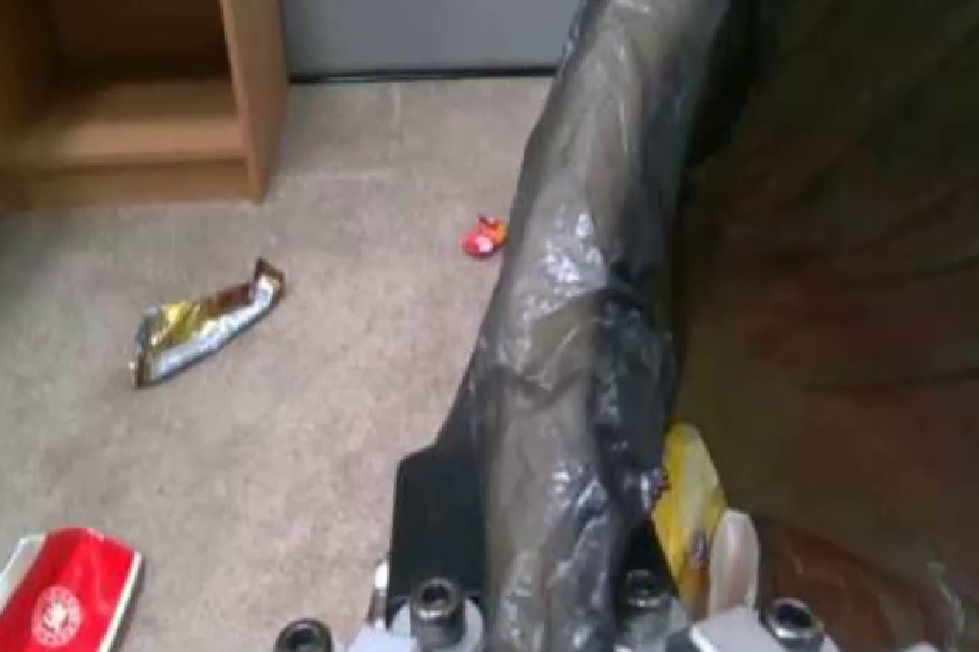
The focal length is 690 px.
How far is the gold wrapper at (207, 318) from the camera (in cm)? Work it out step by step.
True size ≈ 18.8 cm
Edges: (134, 355), (284, 280)
Size in pixels = √((284 − 134)² + (355 − 280)²) = 168 px
Depth = focal length × true size / size in pixels = 690 × 18.8 / 168 = 77.2 cm
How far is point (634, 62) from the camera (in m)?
0.129
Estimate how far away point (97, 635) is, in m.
0.560
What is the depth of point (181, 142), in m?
0.977
